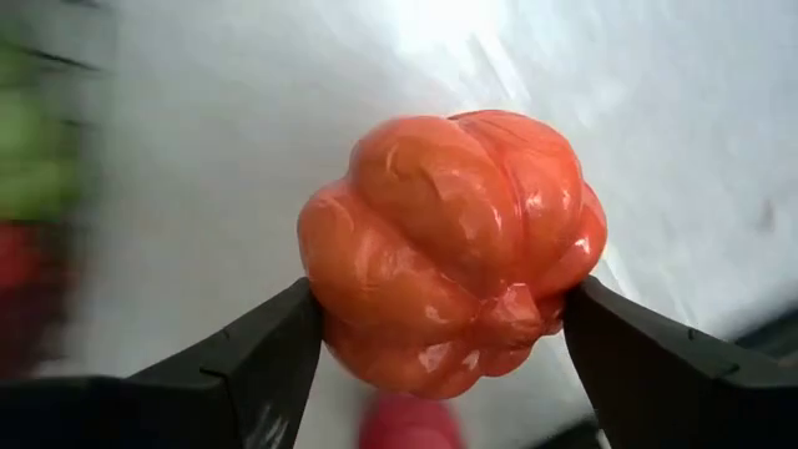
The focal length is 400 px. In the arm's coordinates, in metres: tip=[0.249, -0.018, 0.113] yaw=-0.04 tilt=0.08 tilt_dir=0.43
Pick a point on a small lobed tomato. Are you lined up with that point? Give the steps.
Small lobed tomato: at (451, 250)
Where the gripper would land: (442, 296)
Offset right in the image: about -0.002 m
Offset up in the image: about 0.022 m
Image right, in the arm's axes = (cos(yaw), sin(yaw)) = (cos(-0.04), sin(-0.04)) = (0.999, -0.040)
Image up, in the arm's axes = (-sin(yaw), cos(yaw)) = (0.040, 0.999)
Move = offset right * image right + offset up * image up = -0.002 * (0.999, -0.040) + 0.022 * (0.040, 0.999) = (-0.001, 0.022) m
Goal = tip + move = (0.249, -0.018) + (-0.001, 0.022) = (0.248, 0.004) m
Length of the move = sqrt((-0.001)^2 + 0.022^2) = 0.022 m
Lined up (within 0.02 m)? 0.022 >= 0.02, so no
